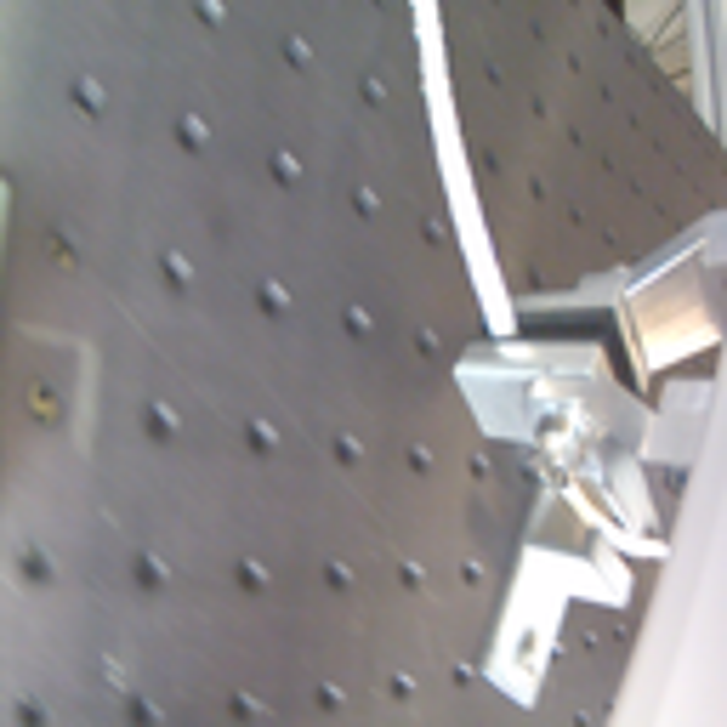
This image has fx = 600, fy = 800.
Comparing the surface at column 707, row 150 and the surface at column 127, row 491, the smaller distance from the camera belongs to the surface at column 127, row 491.
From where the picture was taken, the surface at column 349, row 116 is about 15.6 cm away.
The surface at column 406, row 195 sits 16.6 cm from the camera.
